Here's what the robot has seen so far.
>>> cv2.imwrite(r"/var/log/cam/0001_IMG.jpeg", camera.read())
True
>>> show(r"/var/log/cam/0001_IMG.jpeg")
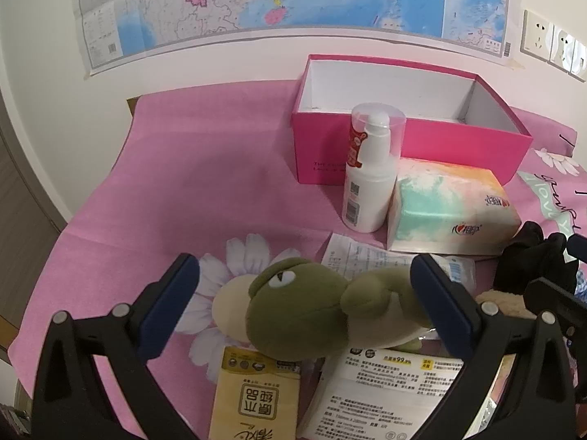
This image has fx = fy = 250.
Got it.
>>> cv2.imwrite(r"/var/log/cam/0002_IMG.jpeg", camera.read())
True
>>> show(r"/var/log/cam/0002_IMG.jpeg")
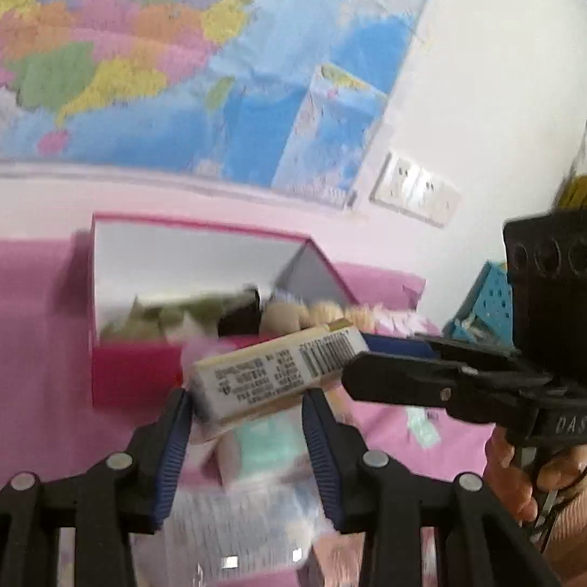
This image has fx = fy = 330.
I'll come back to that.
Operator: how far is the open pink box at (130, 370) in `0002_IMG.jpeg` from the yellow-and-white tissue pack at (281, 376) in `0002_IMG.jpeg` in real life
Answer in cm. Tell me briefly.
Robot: I'd say 15.6 cm.
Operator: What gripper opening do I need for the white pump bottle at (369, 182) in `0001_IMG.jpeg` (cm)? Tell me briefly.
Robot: Roughly 4.2 cm.
